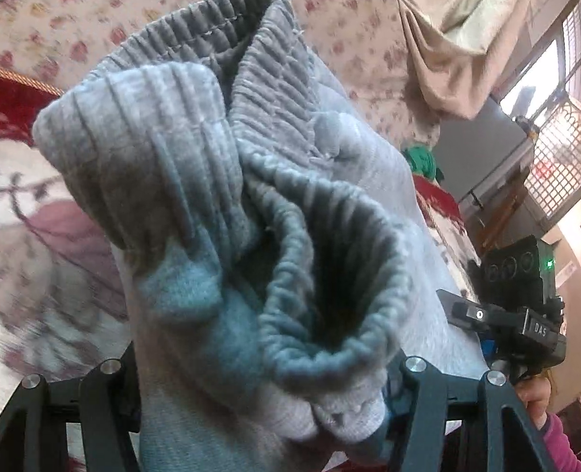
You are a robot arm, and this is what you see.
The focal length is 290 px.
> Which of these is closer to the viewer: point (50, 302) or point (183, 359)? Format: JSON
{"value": "point (183, 359)"}
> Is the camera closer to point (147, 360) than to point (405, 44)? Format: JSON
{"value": true}
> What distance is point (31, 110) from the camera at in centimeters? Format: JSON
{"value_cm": 23.2}
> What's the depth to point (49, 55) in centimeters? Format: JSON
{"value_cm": 22.4}
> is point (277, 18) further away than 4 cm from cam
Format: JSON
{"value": true}
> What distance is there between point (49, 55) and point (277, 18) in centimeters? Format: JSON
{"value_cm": 37.7}
